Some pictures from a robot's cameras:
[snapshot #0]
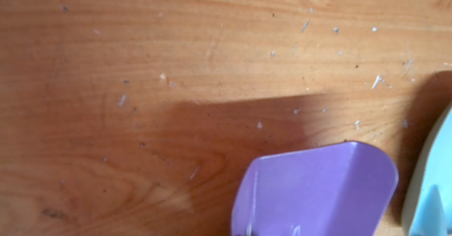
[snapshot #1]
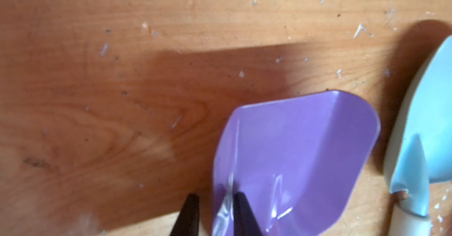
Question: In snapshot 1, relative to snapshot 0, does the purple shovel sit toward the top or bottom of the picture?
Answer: Top

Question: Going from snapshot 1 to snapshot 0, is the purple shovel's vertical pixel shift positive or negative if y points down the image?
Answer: Positive

